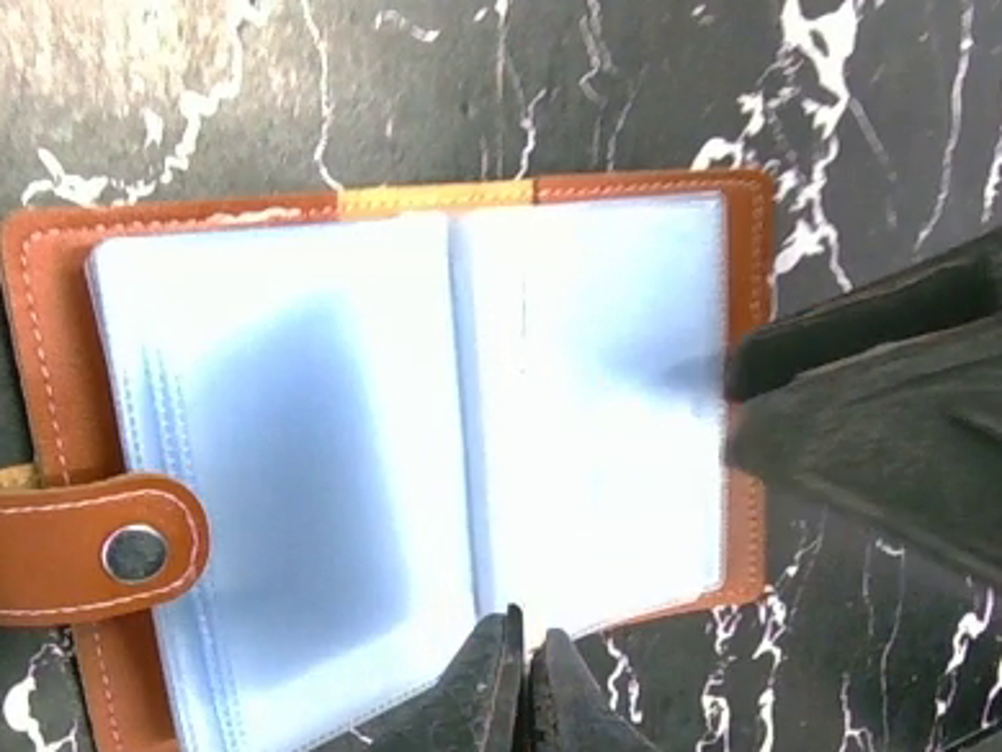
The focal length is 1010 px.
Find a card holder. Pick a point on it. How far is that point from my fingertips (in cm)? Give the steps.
Where the fingertips would meet: at (525, 645), depth: about 14.9 cm
Card holder: at (421, 405), depth: about 19.3 cm
Forward = object depth - fingertip depth = 19.3 - 14.9 = 4.4 cm
Right of the fingertips: about -2.0 cm
Down from the fingertips: about -4.0 cm
Total distance = sqrt(forward^2 + right^2 + down^2) = sqrt(4.4^2 + (-2.0)^2 + (-4.0)^2) = 6.3 cm
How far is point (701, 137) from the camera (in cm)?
23.7
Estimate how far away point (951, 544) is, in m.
0.167
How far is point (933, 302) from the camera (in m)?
0.200
